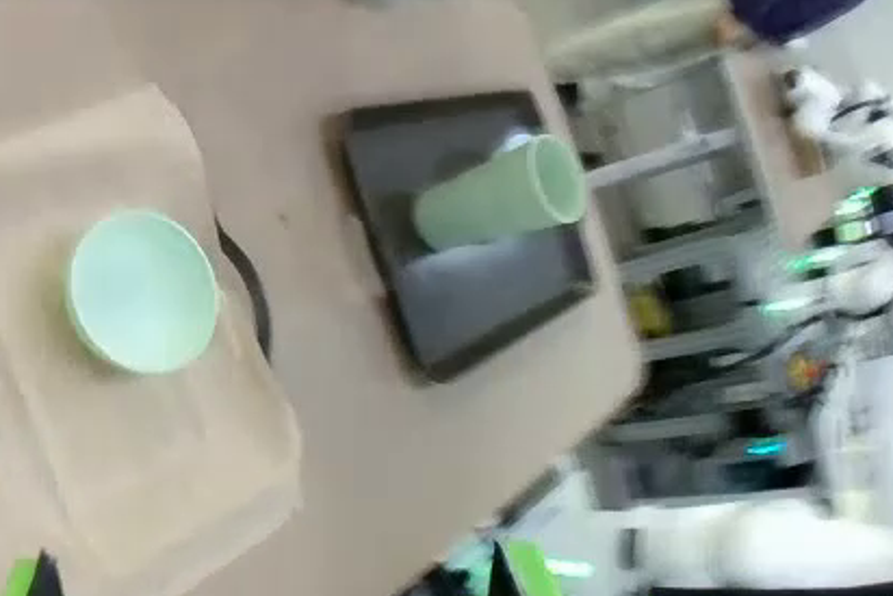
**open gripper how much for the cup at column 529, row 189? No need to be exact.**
~8 centimetres

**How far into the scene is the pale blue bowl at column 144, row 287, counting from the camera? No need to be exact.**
~54 centimetres

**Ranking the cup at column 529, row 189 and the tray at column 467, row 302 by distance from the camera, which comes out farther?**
the tray

